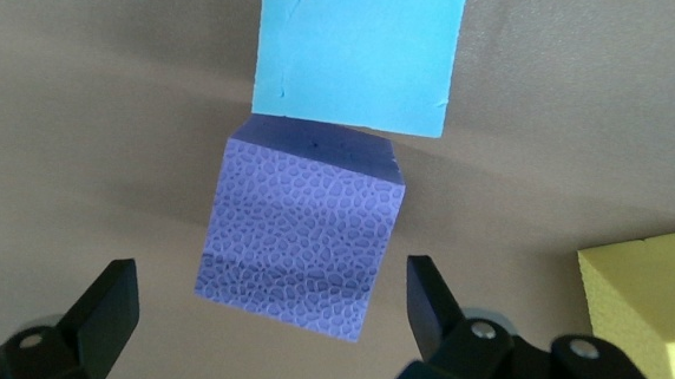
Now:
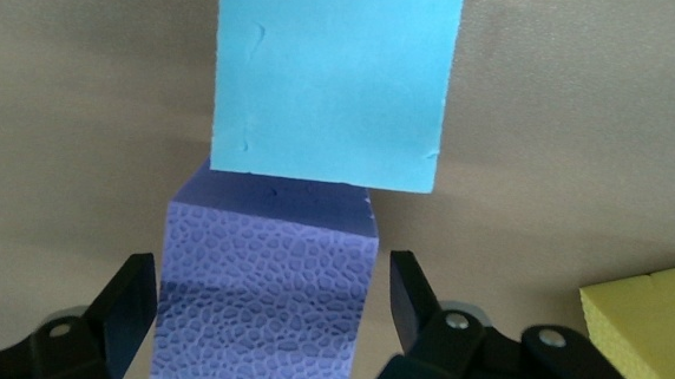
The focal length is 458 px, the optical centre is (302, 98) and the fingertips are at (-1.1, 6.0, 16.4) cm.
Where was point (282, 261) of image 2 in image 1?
[321, 198]
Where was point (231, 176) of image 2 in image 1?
[273, 121]
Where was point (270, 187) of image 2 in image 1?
[312, 140]
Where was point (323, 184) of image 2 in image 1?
[352, 134]
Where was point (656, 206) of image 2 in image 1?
[650, 175]
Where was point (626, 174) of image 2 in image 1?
[622, 145]
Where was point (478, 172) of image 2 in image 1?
[485, 139]
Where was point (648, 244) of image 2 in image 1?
[642, 211]
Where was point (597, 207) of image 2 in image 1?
[596, 174]
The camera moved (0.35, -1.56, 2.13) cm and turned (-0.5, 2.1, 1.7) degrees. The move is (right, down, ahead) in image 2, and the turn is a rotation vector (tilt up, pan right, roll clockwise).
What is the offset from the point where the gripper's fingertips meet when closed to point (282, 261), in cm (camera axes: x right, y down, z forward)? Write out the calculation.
Same point in image 1: (321, 198)
Lens distortion: small
Without the rotation = (321, 198) rotated by (0.5, -2.1, -1.7) degrees = (307, 193)
Shift in y = 193 - 261 = -68 px
Pixels from centre = 193 - 98 = 95 px
Depth = (focal length * move down - pixels from centre * move ahead) / shift = (458 * (-1.56) - 95 * 2.13) / (-68) = (-714.48 - 202.35) / (-68) = -916.83 / (-68) = 13.5 cm
Right of the camera = (x - centre x) * depth / focal length = (282 - 302) * 13.5 / 458 = -0.6 cm
Down from the camera = (y - centre y) * depth / focal length = (261 - 98) * 13.5 / 458 = 4.8 cm
From the fingertips = (right, down, depth) - fingertips = (-0.6, 4.8, 13.5) - (-1.1, 6.0, 16.4) = (0.5, -1.2, -2.9) cm
If I closed now, would that point be between the fingertips? maybe
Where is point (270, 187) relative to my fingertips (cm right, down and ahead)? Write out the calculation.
Same point in image 1: (312, 140)
Lens distortion: small
Without the rotation = (312, 140) rotated by (0.5, -2.1, -1.7) degrees = (296, 136)
Shift in y = 136 - 187 = -51 px
Pixels from centre = 136 - 98 = 38 px
Depth = (focal length * move down - pixels from centre * move ahead) / shift = (458 * (-1.56) - 38 * 2.13) / (-51) = (-714.48 - 80.94) / (-51) = -795.42 / (-51) = 15.6 cm
Right of the camera = (x - centre x) * depth / focal length = (270 - 302) * 15.6 / 458 = -1.1 cm
Down from the camera = (y - centre y) * depth / focal length = (187 - 98) * 15.6 / 458 = 3.0 cm
From the fingertips = (right, down, depth) - fingertips = (-1.1, 3.0, 15.6) - (-1.1, 6.0, 16.4) = (0.0, -3.0, -0.8) cm
If I closed now, would that point be between the fingertips? no
